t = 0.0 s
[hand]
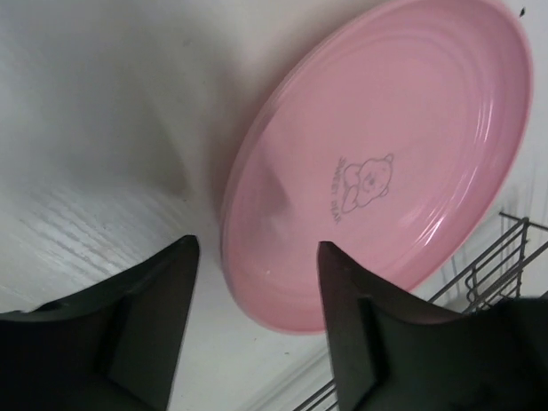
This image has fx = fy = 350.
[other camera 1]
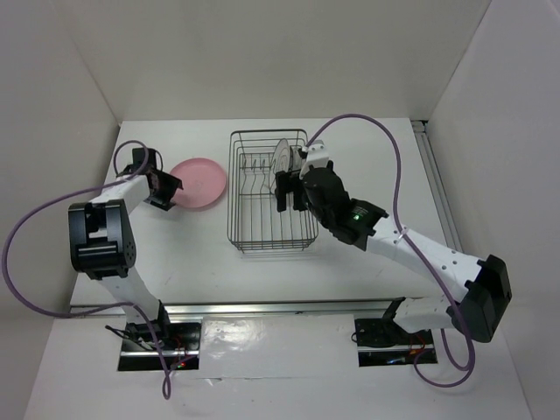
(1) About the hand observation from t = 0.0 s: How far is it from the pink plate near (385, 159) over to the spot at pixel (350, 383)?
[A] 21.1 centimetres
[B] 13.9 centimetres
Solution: [B] 13.9 centimetres
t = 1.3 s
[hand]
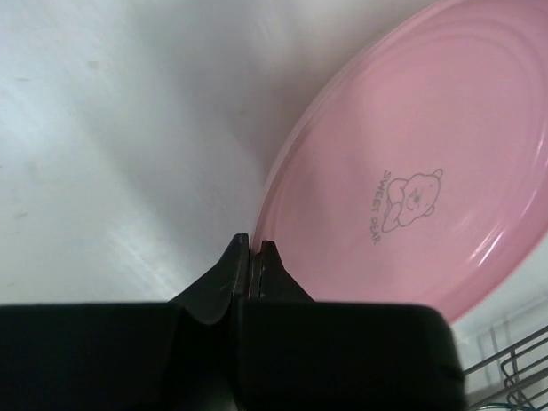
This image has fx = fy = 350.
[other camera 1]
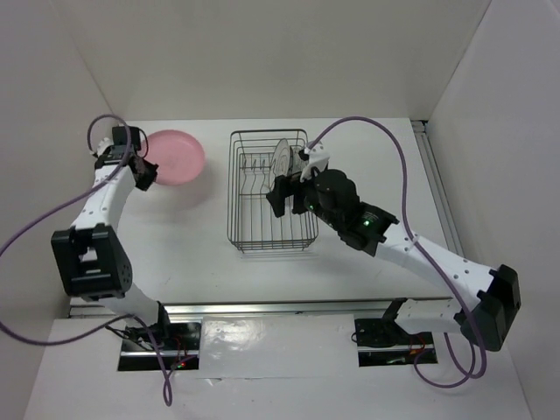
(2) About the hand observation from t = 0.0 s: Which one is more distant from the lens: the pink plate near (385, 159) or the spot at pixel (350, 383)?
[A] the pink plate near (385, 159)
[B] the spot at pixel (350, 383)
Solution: [A] the pink plate near (385, 159)
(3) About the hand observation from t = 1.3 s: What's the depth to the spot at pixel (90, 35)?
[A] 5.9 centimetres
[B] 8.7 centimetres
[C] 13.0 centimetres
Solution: [C] 13.0 centimetres
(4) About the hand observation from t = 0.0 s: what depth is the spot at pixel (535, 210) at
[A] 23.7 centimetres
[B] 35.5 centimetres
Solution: [B] 35.5 centimetres
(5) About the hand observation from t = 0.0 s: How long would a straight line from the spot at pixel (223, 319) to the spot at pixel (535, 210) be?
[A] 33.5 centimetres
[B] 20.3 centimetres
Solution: [A] 33.5 centimetres
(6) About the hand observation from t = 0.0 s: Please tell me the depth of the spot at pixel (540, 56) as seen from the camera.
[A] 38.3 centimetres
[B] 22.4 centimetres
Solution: [B] 22.4 centimetres
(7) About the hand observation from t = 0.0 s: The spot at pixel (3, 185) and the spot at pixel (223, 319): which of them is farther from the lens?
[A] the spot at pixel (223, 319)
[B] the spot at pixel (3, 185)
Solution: [A] the spot at pixel (223, 319)
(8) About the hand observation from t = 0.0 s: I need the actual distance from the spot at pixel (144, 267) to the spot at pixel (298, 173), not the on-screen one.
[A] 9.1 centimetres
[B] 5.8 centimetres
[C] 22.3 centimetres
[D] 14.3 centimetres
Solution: [A] 9.1 centimetres
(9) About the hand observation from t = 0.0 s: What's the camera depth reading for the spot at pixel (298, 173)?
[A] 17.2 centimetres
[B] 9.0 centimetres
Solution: [A] 17.2 centimetres
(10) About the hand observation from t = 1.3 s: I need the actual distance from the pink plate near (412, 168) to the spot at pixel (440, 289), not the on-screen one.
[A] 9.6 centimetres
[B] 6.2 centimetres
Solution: [A] 9.6 centimetres
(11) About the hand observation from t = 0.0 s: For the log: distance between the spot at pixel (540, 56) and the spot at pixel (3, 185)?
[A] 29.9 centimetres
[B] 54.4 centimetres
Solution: [A] 29.9 centimetres
